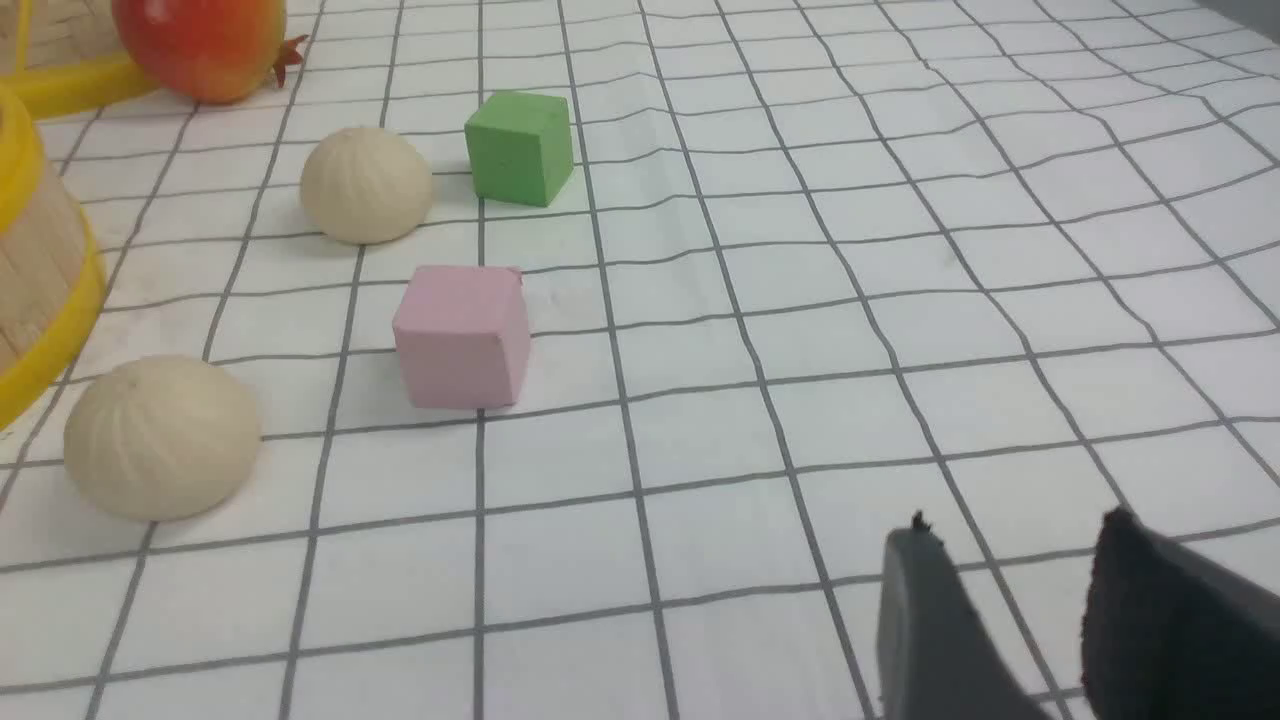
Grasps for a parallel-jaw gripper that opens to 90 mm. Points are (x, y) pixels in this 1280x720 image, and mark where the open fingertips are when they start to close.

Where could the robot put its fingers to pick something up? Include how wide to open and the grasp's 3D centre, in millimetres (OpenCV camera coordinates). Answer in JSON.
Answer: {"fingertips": [[447, 172], [597, 155]], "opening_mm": 66, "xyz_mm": [-60, -94, 402]}

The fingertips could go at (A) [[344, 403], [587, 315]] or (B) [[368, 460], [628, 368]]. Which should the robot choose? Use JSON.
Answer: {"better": "A", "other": "slips"}

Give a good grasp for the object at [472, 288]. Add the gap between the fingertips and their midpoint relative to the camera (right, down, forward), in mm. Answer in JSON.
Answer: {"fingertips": [[385, 355], [556, 355]], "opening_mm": 59, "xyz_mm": [-65, -7, 312]}

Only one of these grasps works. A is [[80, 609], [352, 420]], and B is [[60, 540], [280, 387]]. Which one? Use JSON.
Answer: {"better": "B", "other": "slips"}

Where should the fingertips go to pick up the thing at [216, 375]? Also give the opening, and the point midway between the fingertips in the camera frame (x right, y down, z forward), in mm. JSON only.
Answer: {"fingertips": [[69, 525], [277, 401]], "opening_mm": 66, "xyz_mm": [-146, 25, 276]}

